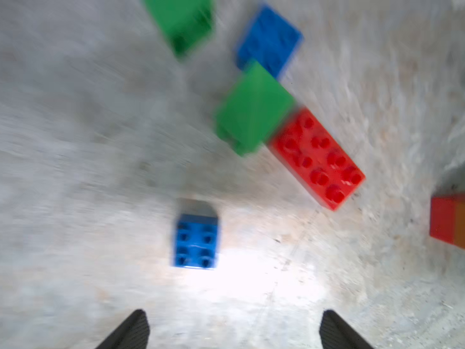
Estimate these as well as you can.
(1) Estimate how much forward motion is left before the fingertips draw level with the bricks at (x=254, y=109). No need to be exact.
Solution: 7 cm.
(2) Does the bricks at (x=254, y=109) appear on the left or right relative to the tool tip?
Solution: Right.
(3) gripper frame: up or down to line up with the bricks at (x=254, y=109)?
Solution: Up.
